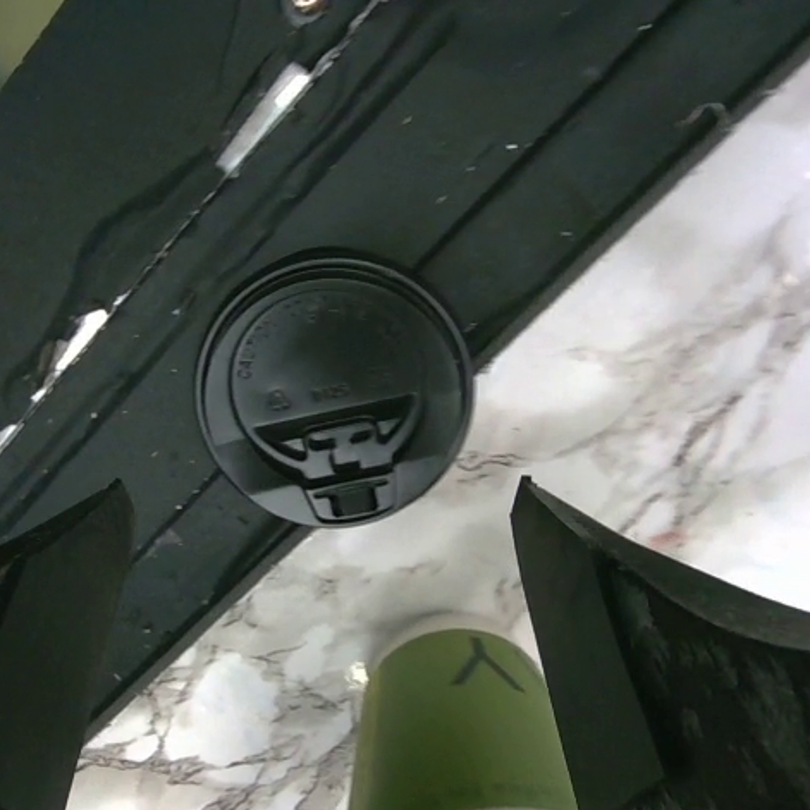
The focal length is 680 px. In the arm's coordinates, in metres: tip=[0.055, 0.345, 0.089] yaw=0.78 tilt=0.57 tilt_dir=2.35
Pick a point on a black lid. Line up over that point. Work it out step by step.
Black lid: at (336, 370)
Where the gripper would land: (325, 420)
Gap right in the picture: about 0.003 m
Gap up in the picture: about 0.016 m
Picture right, in the arm's axes = (cos(yaw), sin(yaw)) = (cos(0.78), sin(0.78)) = (0.711, 0.703)
Picture up, in the arm's axes = (-sin(yaw), cos(yaw)) = (-0.703, 0.711)
Move = gap right * picture right + gap up * picture up = 0.003 * (0.711, 0.703) + 0.016 * (-0.703, 0.711) = (-0.009, 0.013) m
Target = tip + move = (0.055, 0.345) + (-0.009, 0.013) = (0.046, 0.358) m
Distance to move = sqrt((-0.009)^2 + 0.013^2) = 0.016 m
Already lined up (within 0.02 m)? 0.016 < 0.02, so yes
